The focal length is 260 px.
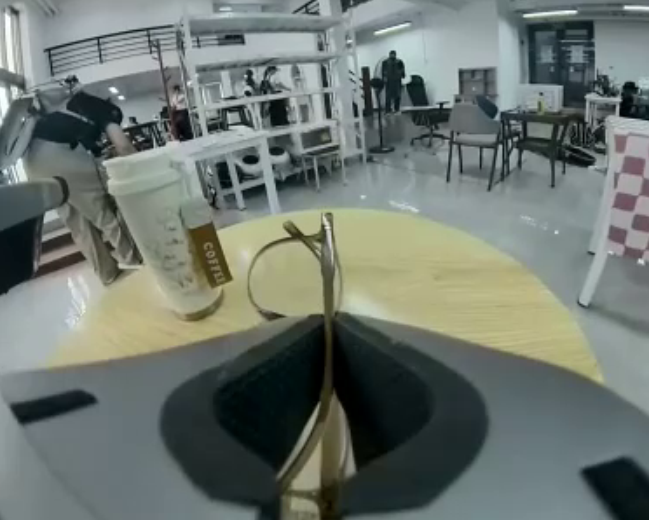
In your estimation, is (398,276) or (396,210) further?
(396,210)

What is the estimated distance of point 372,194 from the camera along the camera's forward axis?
94.23 inches

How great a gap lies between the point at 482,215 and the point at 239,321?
2.020 meters

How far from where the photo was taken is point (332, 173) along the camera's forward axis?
119.36 inches

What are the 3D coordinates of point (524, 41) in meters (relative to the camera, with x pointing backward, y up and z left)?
(-3.460, 4.349, -4.370)

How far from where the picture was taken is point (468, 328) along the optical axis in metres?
0.249

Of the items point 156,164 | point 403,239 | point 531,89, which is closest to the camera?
point 156,164

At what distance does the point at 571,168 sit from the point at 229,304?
3551mm

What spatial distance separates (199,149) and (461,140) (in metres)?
2.198

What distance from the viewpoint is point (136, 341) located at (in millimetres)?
282

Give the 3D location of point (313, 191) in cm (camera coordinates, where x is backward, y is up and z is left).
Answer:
(-265.2, 70.5, 12.0)

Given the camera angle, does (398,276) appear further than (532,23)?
No

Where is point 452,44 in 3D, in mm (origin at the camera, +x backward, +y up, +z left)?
(-3618, 3998, -2539)

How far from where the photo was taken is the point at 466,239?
14.49 inches

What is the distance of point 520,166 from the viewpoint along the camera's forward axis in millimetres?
2397

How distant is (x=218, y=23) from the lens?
69.23 inches

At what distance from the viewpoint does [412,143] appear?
3825 millimetres

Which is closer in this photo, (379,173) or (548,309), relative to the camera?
(548,309)

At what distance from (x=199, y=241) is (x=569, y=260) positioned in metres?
1.829

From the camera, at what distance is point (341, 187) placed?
265.1cm

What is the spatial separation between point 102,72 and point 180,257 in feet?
28.314

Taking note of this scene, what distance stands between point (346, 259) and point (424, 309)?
0.135 metres

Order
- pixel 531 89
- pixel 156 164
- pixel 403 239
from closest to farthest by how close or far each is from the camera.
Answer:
pixel 156 164 < pixel 403 239 < pixel 531 89
